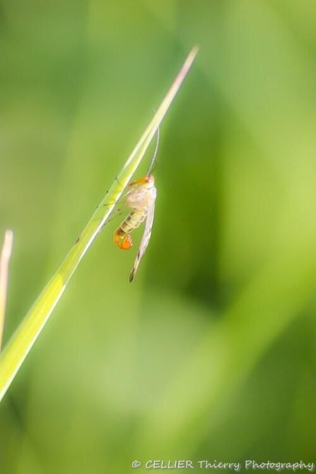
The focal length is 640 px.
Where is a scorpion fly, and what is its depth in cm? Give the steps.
Position in the image: (139, 213)
Opposite edges: (130, 281), (158, 128)
Size in pixels = sqrt((158 - 130)^2 + (281 - 128)^2) = 156 px
Actual size: about 2.3 cm
Distance from the camera = focal length * actual size / size in pixels = 640 * 2.3 / 156 = 9.4 cm
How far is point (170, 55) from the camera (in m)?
0.103
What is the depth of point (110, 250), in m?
0.101
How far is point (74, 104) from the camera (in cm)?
10.2
